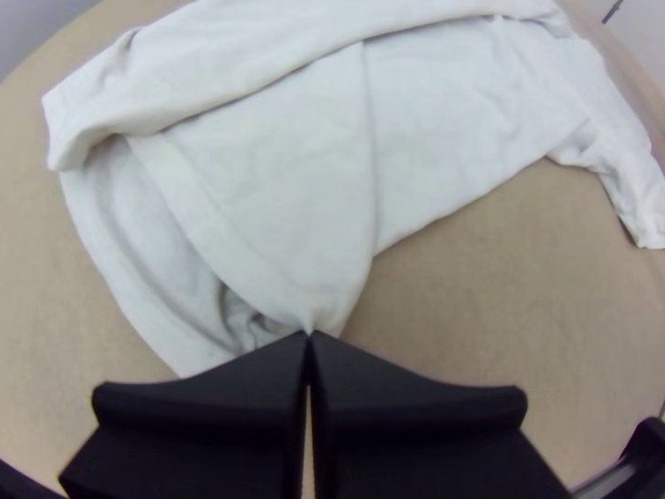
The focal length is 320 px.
> Depth-wise, which is further back, the point at [415, 150] or the point at [370, 337]?
The point at [415, 150]
> Compare the point at [88, 244] with the point at [528, 283]: which one is closer to the camera?
The point at [88, 244]
> what depth is the point at [196, 33] at
Around 0.178 m
> What's the depth to the t-shirt at [275, 204]?
Around 0.150 m
